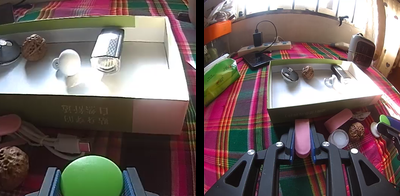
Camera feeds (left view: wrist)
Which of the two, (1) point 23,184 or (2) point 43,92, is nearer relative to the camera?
(1) point 23,184

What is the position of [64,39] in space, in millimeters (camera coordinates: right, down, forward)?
(-39, -69, 262)

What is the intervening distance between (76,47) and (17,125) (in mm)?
133

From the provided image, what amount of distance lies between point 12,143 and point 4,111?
2.5 centimetres

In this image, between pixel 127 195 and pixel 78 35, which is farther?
pixel 78 35

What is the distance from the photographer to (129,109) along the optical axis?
141mm

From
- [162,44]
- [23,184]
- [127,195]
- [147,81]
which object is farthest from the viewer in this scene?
[162,44]

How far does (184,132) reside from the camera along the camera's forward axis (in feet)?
0.506

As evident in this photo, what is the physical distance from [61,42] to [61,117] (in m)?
0.137

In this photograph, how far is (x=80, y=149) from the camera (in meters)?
0.143

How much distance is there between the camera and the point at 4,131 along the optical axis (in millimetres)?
143

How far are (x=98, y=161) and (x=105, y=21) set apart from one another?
174 mm

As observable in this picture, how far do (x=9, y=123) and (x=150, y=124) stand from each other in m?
0.094

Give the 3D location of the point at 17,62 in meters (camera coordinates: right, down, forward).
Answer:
(-0.088, -0.040, 0.243)

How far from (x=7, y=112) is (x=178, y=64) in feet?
0.423

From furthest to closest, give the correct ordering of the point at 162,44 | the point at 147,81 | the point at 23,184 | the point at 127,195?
the point at 162,44 > the point at 147,81 > the point at 23,184 > the point at 127,195

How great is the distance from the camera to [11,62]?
0.794ft

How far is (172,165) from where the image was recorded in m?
0.136

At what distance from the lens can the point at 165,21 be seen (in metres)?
0.229

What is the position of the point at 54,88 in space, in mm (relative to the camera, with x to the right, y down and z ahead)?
(-38, -9, 201)

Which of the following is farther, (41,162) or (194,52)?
(194,52)

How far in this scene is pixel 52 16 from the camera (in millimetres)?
345

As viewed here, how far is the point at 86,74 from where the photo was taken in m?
0.212
